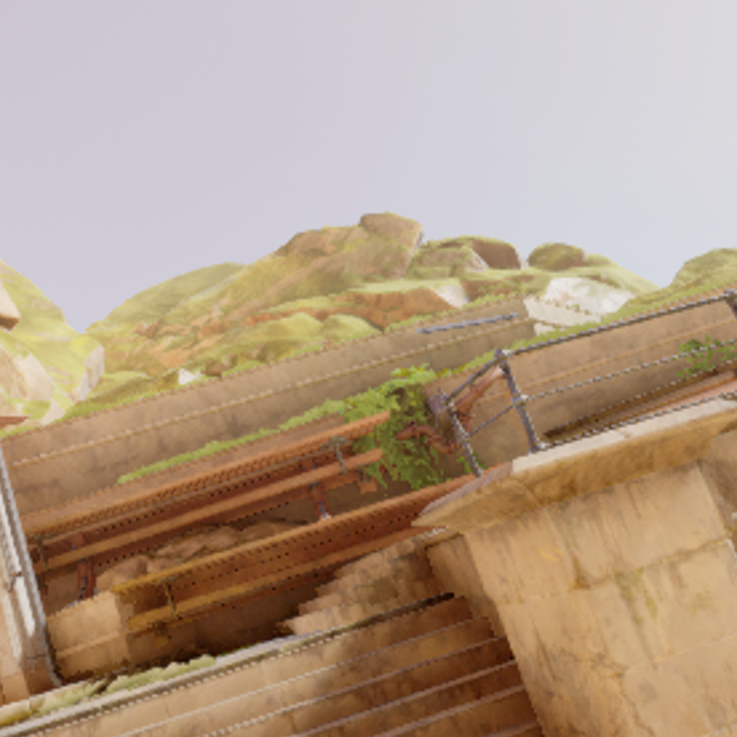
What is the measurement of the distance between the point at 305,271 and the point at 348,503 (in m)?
15.9

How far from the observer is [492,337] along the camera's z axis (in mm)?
16987

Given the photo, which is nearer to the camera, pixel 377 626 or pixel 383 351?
pixel 377 626

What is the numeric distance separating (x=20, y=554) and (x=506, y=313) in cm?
1012

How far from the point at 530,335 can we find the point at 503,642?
10.8 m

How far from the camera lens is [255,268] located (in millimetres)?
29327

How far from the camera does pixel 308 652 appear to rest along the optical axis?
23.0 feet

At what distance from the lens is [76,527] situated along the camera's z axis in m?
13.4

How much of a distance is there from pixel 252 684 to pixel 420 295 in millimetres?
18778

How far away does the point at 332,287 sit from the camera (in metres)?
28.1

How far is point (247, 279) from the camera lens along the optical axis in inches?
1141

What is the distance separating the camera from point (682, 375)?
1472 cm

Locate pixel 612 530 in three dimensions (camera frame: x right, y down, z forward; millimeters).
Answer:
(1427, 1001, 5341)

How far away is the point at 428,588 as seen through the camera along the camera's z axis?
26.4 feet

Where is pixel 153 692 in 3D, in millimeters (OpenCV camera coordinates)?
(-1810, 2742, 6759)

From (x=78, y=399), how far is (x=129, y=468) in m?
9.25

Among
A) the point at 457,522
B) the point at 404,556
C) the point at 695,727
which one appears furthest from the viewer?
the point at 404,556

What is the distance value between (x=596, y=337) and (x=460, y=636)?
28.5 ft

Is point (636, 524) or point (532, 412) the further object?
point (532, 412)

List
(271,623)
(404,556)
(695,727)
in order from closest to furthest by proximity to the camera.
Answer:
(695,727), (404,556), (271,623)

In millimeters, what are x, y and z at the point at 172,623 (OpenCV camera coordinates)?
(-2565, 3341, 10584)

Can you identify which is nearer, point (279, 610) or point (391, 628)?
point (391, 628)

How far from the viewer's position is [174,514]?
541 inches
